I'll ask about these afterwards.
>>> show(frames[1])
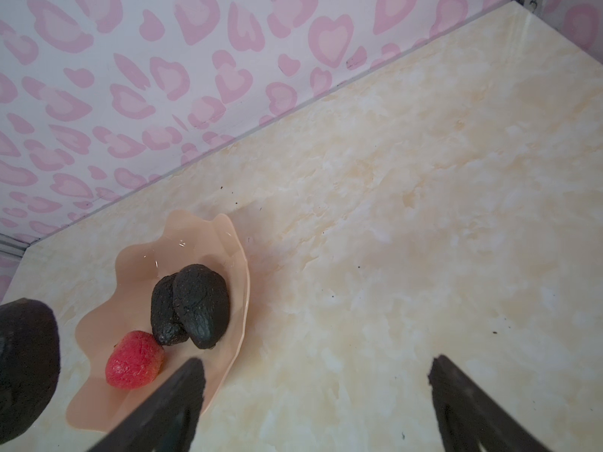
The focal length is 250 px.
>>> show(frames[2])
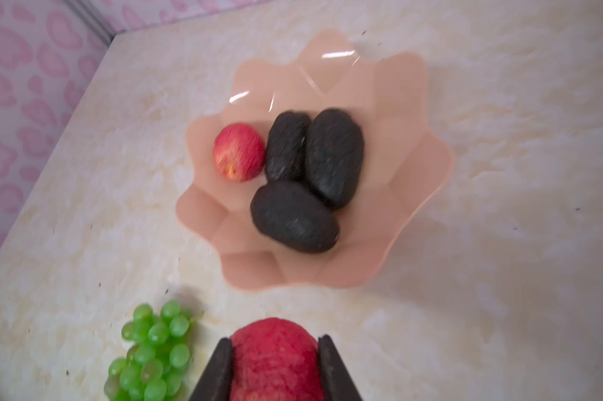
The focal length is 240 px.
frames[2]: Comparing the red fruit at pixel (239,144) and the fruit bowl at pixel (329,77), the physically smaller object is the red fruit.
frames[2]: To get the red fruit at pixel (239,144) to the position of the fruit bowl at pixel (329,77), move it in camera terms 4 inches right, 3 inches up and 1 inch forward.
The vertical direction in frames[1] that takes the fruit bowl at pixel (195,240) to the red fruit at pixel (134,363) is down.
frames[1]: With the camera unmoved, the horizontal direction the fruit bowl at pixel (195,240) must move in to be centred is right.
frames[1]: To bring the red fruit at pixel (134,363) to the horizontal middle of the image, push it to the right.
